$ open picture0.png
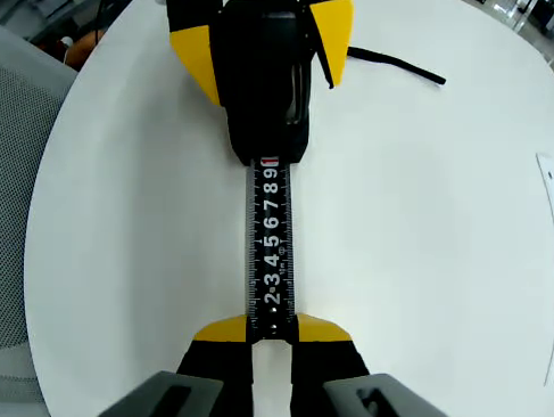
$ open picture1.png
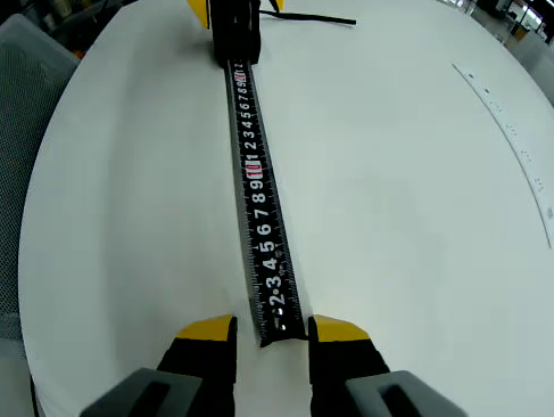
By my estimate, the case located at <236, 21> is 15.9cm from the camera.
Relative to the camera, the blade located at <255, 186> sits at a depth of 14.9cm.
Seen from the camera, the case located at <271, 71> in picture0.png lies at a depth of 9.5cm.
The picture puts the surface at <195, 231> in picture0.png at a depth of 13.9cm.
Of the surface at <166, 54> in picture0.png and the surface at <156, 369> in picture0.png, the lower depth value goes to the surface at <156, 369> in picture0.png.
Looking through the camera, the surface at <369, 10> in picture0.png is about 20.9cm away.
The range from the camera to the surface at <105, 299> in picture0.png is 12.6cm.
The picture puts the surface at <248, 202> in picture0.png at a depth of 13.3cm.
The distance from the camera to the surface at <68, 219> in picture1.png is 14.3cm.
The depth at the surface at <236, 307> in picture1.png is 12.9cm.
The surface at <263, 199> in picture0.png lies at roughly 13.1cm from the camera.
